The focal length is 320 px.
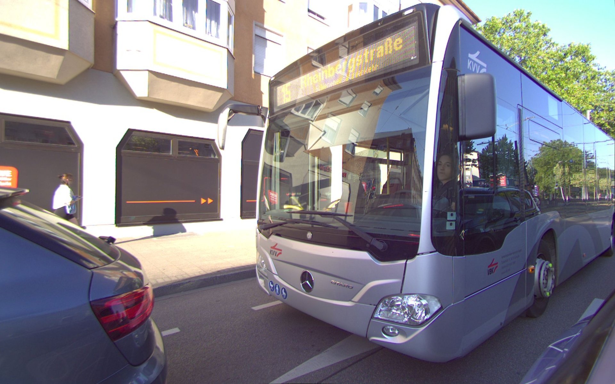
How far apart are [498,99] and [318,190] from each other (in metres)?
2.74

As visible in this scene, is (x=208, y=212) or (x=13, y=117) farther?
(x=208, y=212)

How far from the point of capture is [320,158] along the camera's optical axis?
4777 mm

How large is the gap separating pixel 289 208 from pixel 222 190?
6.09 meters

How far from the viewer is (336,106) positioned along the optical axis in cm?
320

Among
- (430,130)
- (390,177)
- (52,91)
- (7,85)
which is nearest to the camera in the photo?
(430,130)

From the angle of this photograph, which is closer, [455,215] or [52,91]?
[455,215]

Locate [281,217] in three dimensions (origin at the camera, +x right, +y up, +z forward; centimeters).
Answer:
(-24, -30, 350)

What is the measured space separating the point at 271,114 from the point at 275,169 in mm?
683

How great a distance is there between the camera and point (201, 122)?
957cm

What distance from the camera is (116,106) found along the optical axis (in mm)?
8065

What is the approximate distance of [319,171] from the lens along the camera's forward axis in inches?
189

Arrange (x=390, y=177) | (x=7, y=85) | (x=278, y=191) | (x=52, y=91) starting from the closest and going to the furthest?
(x=278, y=191)
(x=390, y=177)
(x=7, y=85)
(x=52, y=91)

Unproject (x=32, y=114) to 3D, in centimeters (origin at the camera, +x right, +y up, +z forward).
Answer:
(-595, 155, 697)

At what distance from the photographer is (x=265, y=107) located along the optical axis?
13.7ft

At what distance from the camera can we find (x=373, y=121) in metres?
2.94

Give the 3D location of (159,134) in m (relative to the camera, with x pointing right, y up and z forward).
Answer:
(-4.02, 1.45, 8.87)

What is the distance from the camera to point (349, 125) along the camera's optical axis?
10.2ft

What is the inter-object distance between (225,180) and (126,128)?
117 inches

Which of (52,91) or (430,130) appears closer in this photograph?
(430,130)

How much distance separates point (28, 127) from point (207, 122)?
13.8 feet

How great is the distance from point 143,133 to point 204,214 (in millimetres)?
2791

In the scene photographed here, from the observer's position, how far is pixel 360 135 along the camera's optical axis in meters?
3.01
